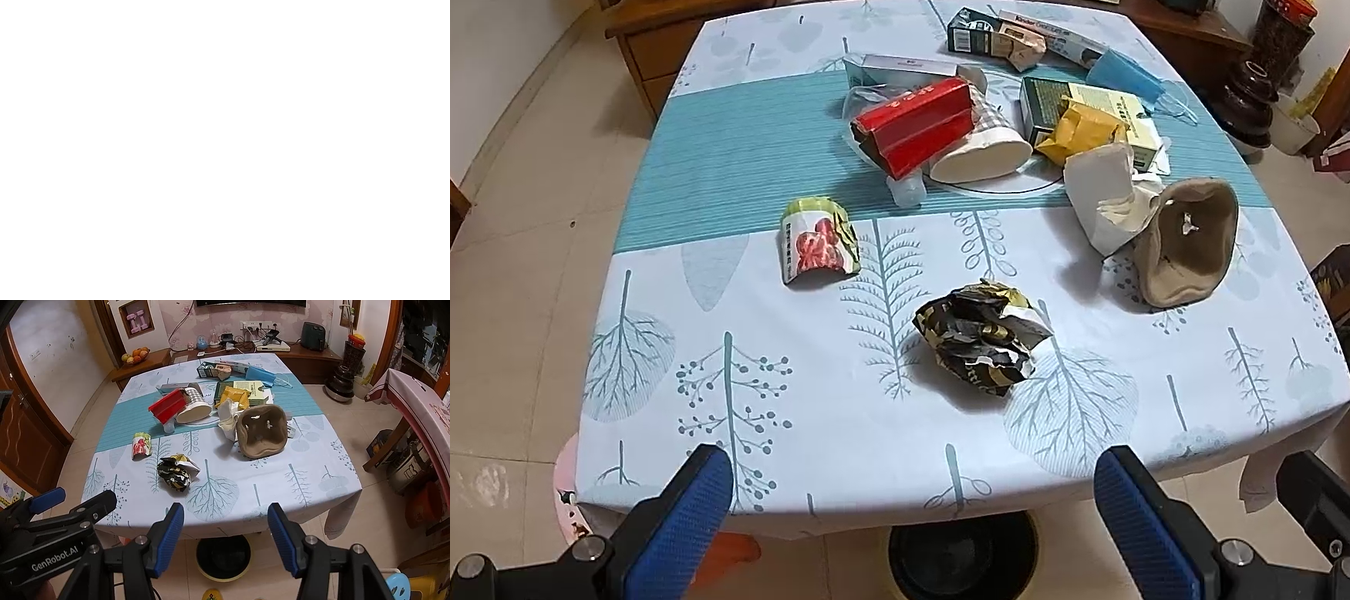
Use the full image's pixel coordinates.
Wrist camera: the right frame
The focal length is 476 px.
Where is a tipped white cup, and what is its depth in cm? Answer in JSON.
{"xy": [979, 159], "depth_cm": 36.4}
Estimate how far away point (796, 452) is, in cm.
28.0
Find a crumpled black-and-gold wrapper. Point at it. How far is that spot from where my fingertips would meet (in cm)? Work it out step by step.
Where the fingertips would meet: at (906, 444), depth ≈ 13.1 cm
Crumpled black-and-gold wrapper: at (980, 337), depth ≈ 27.7 cm
Forward = object depth − fingertip depth = 27.7 − 13.1 = 14.6 cm
Right of the fingertips ≈ 4.3 cm
Down from the fingertips ≈ -2.5 cm
Distance = √(forward² + right² + down²) = √(14.6² + 4.3² + (-2.5)²) = 15.4 cm
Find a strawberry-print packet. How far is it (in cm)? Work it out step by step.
Pixel: (817, 244)
Opposite edges: (780, 244), (853, 232)
Span in pixels = √((853 − 780)² + (244 − 232)²) = 74 px
Actual span ≈ 5.4 cm
Depth = focal length × actual span ÷ span in pixels = 476 × 5.4 ÷ 74 = 34.7 cm
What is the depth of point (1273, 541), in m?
0.799
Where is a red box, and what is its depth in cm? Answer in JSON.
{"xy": [913, 124], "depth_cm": 32.2}
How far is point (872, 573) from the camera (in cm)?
81.4
